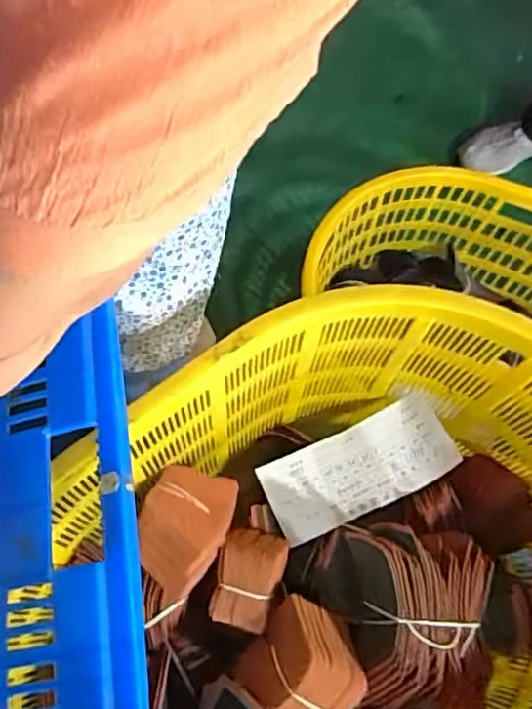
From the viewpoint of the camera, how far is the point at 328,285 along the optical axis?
1183 mm

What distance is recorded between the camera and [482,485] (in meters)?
0.72

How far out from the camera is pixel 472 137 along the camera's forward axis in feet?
4.72

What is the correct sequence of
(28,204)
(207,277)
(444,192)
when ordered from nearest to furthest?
(28,204)
(207,277)
(444,192)

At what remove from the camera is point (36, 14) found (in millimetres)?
160

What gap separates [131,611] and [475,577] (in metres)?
0.35

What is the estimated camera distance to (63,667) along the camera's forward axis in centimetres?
42.2

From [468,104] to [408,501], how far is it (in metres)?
1.06

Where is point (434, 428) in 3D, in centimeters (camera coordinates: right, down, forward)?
(17.6, 8.0, 70.7)

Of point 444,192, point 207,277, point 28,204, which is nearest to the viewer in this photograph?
point 28,204

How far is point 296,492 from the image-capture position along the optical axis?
713 mm

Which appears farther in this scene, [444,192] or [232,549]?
[444,192]

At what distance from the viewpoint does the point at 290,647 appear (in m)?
0.58

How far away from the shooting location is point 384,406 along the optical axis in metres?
0.77

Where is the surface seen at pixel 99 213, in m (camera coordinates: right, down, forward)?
(-0.055, -0.046, 0.201)

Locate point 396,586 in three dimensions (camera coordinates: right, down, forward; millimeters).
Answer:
(113, 209, 584)

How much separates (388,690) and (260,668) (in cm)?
11.4

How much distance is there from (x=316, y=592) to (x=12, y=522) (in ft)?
1.13

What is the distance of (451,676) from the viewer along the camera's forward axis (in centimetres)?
59.2

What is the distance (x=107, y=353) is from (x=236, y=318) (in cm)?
81.5

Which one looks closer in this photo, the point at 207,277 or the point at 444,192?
the point at 207,277

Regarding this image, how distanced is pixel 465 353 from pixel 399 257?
0.61 meters
